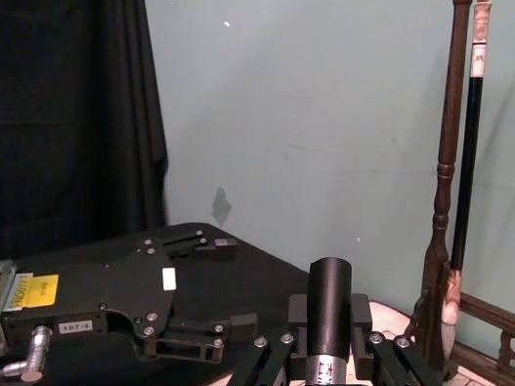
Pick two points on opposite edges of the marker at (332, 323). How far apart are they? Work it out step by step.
Physical size ≈ 1.8 cm
Edges: (307, 323), (351, 324)
Size in the image = √((351 - 307)² + (324 - 323)²) = 44 px
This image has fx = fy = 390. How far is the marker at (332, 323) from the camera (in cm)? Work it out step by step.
Depth = focal length · physical size / size in the image = 390 · 1.8 / 44 = 16.0 cm
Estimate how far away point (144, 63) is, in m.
0.786
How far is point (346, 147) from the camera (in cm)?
48.5
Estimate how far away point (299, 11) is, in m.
0.501
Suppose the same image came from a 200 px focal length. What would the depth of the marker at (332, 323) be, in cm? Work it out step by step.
Depth = focal length · physical size / size in the image = 200 · 1.8 / 44 = 8.2 cm
